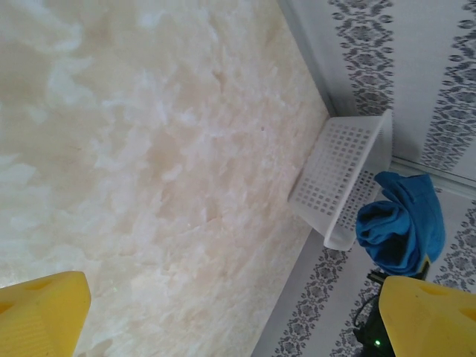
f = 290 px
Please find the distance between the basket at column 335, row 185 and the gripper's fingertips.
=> 0.445m
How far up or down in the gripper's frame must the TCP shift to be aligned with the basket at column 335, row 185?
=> 0.156m down
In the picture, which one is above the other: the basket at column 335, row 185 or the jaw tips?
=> the basket at column 335, row 185
